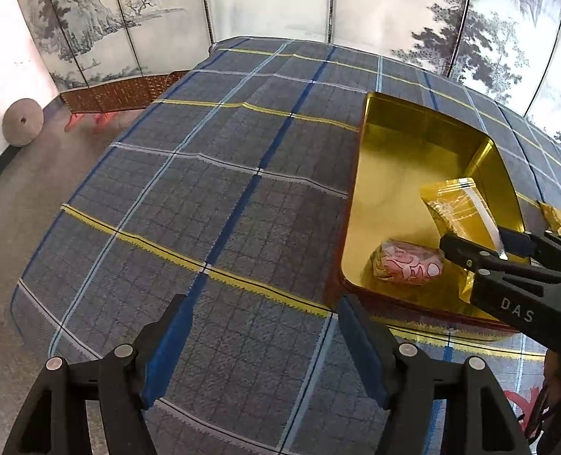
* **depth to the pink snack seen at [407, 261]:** 162 millimetres
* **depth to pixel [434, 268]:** 158 millimetres
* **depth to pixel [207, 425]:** 131 millimetres
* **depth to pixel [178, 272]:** 192 millimetres
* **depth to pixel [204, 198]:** 231 millimetres
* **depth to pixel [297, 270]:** 194 millimetres
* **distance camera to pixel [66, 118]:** 1568 millimetres
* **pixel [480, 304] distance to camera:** 103 millimetres
